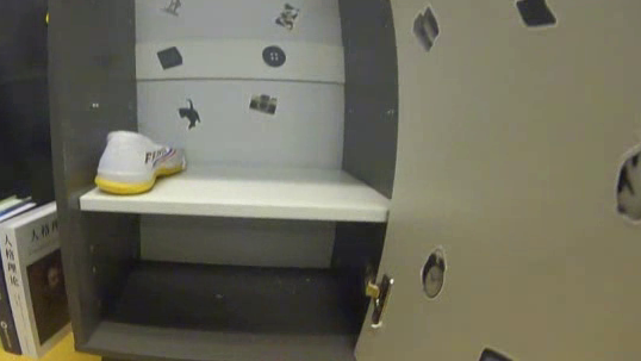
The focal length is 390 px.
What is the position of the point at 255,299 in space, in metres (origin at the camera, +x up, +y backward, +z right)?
(-0.186, -0.510, -0.082)

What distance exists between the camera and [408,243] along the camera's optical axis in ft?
1.190

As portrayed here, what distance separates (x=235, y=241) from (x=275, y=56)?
358 mm

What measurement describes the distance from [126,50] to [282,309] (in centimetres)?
49.0

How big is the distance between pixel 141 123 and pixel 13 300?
38.7 centimetres

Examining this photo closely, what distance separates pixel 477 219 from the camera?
261 mm

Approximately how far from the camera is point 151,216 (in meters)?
0.586

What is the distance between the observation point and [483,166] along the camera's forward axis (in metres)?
0.256

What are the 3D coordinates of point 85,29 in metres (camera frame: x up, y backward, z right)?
(0.209, -0.354, -0.241)

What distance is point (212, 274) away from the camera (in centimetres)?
56.3

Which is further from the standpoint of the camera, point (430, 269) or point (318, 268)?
point (318, 268)

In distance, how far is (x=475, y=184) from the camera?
0.265m

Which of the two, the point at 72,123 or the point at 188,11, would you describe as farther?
the point at 188,11

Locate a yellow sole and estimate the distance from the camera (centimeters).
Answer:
[126,187], 36.3 centimeters

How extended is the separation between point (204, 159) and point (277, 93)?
6.90 inches

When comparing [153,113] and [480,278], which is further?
[153,113]

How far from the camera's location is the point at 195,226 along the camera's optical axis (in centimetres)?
60.5

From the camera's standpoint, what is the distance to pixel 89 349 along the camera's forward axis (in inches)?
13.12
